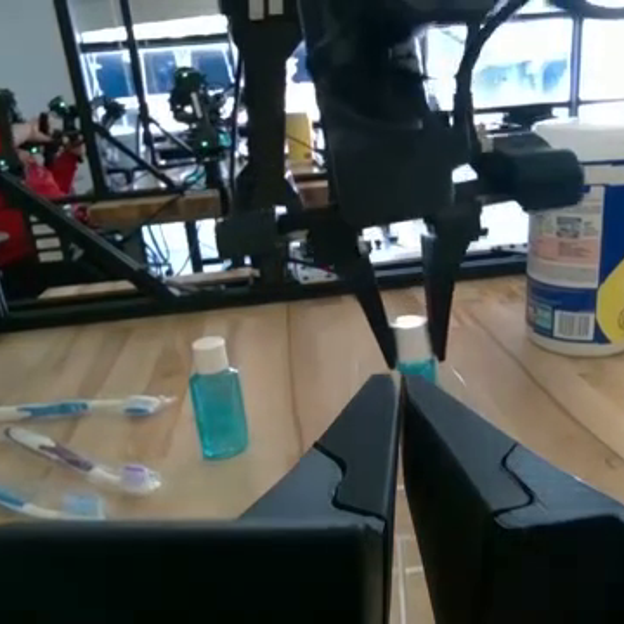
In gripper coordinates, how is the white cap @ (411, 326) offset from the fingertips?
right: 2.0 centimetres / down: 6.0 centimetres / forward: 18.2 centimetres
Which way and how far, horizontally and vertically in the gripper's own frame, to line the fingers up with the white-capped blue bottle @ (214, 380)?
left: 10.9 centimetres / down: 13.3 centimetres
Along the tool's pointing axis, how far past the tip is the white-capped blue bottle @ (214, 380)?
25.8 centimetres
